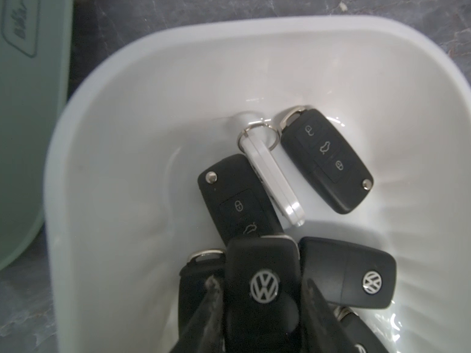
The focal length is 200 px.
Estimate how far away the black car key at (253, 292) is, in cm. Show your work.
Real span: about 3.1 cm
Edges: (225, 292), (300, 292)
Span in the image = 300 - 225 = 75 px
Distance = focal length * real span / span in the image = 200 * 3.1 / 75 = 8.3 cm
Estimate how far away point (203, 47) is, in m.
0.07
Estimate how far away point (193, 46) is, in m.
0.07
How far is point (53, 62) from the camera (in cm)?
9.9
